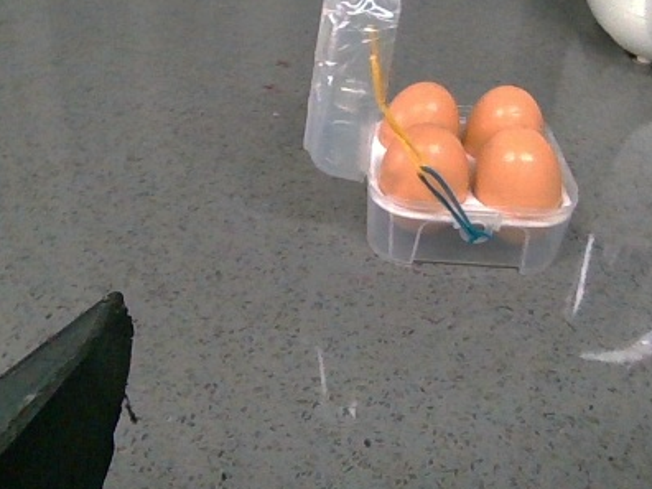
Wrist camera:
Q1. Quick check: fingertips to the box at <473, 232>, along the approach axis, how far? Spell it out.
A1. seventeen centimetres

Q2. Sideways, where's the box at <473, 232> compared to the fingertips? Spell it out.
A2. five centimetres to the right

